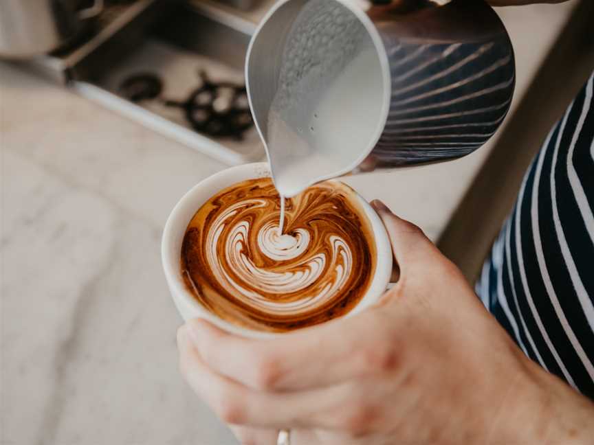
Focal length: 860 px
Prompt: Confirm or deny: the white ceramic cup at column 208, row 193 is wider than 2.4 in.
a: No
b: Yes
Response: b

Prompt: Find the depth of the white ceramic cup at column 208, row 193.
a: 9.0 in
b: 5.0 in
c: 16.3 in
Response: c

